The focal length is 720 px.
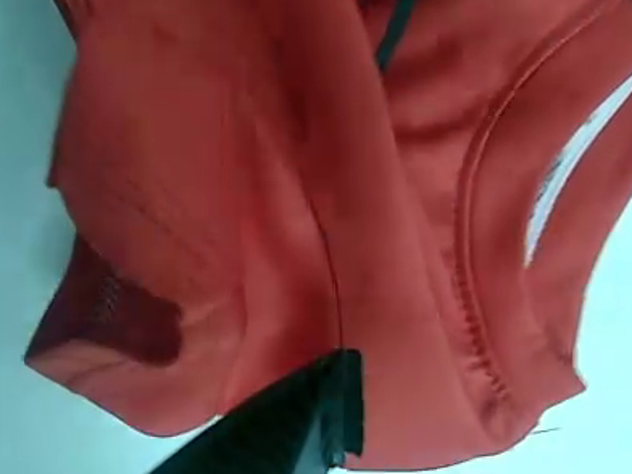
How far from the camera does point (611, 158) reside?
188 millimetres

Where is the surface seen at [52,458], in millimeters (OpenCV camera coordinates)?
(-72, 61, 207)

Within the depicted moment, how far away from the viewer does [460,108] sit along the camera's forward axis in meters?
0.19

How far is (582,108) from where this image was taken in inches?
7.30

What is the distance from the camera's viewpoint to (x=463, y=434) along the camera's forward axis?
200mm

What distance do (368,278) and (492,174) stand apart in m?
0.04

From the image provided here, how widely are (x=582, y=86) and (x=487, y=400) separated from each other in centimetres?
8.9

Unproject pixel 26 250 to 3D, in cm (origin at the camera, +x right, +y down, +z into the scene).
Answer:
(-7.5, 0.4, 20.1)

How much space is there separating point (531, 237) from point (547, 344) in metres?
0.03

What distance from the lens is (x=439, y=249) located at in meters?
0.19

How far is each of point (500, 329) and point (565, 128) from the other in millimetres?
57

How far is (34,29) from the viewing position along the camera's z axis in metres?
0.20

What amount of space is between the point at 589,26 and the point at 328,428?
0.12m

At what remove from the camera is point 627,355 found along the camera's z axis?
0.20 metres

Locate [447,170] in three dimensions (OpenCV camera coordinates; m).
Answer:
(0.034, -0.018, 0.188)

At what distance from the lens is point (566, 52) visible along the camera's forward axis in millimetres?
182

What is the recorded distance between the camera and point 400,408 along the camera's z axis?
199mm

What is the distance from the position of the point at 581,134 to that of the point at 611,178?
15 mm
